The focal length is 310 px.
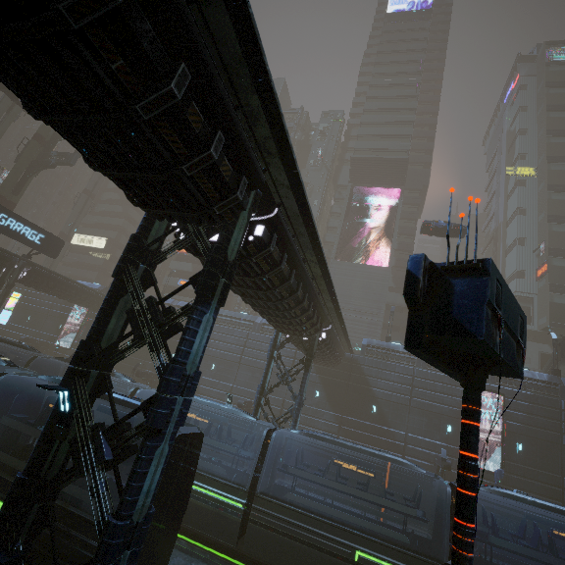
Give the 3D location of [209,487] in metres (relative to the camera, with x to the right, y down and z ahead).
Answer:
(-3.39, 9.59, 14.81)

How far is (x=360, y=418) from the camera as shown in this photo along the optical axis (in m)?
30.0

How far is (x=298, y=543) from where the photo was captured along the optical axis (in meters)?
13.1

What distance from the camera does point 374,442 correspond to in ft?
94.4

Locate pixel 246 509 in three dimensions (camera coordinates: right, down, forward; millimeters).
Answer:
(-1621, 10394, 14452)

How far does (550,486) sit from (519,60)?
8157 centimetres

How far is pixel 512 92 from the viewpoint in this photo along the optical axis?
219ft

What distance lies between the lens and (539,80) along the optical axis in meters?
60.2

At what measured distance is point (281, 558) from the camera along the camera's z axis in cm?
1320

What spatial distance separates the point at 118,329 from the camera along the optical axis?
860cm

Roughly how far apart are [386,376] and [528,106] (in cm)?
6537

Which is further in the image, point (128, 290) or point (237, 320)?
point (237, 320)

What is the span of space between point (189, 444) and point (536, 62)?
306ft

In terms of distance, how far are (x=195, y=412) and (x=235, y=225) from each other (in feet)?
103

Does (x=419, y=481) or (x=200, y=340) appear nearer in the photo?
(x=200, y=340)

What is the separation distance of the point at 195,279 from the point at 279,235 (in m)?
3.52

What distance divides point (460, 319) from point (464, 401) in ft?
5.19

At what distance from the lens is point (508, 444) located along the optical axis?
26.2 m

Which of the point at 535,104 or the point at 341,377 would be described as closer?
the point at 341,377

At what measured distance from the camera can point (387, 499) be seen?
13.2 m

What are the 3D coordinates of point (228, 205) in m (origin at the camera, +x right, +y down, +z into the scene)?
(-1.28, -1.82, 7.46)

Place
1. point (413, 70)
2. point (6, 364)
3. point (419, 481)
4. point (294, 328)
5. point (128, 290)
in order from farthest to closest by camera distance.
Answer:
point (413, 70) > point (419, 481) > point (294, 328) > point (6, 364) > point (128, 290)

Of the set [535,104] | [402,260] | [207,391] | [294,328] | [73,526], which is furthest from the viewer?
[535,104]
